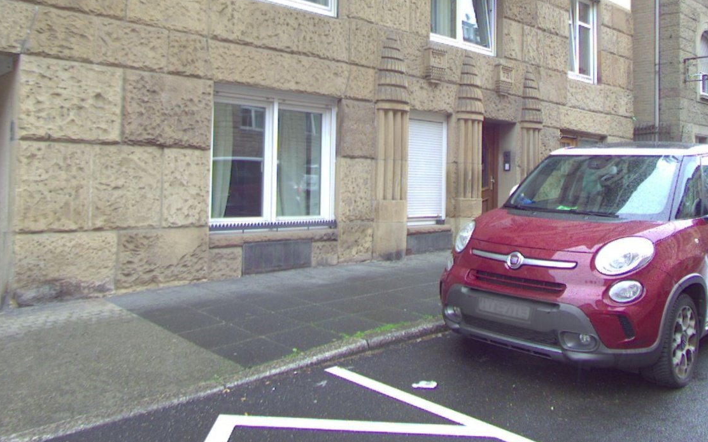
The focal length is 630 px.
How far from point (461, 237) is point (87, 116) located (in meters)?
3.74

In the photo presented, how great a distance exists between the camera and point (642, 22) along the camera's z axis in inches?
688

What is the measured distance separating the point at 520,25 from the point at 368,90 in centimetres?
419

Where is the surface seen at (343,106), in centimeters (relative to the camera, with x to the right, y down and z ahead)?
(-15, -148, 842)

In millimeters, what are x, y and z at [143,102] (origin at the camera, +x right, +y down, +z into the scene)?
(-2209, -1193, 6431)

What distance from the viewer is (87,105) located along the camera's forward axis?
6013mm

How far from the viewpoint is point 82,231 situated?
6.09m

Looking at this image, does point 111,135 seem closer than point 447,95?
Yes

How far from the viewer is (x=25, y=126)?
5649 mm

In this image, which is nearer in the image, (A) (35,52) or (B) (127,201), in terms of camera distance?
(A) (35,52)

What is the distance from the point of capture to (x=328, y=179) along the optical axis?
8.55 m

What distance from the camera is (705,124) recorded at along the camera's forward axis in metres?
17.9

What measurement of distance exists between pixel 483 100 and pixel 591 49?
476 centimetres

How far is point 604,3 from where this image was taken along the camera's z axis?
1358cm

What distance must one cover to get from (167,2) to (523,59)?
7114 millimetres

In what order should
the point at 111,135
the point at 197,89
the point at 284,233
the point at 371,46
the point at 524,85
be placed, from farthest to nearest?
the point at 524,85 > the point at 371,46 > the point at 284,233 > the point at 197,89 > the point at 111,135

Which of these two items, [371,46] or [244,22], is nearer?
[244,22]

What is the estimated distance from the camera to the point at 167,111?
660 centimetres

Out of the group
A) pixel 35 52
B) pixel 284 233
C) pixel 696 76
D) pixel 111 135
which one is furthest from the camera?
pixel 696 76

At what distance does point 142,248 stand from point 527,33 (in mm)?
8160

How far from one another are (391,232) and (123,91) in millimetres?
4190

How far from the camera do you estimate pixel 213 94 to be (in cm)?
712

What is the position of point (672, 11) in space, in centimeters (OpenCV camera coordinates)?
(846, -541, 1695)
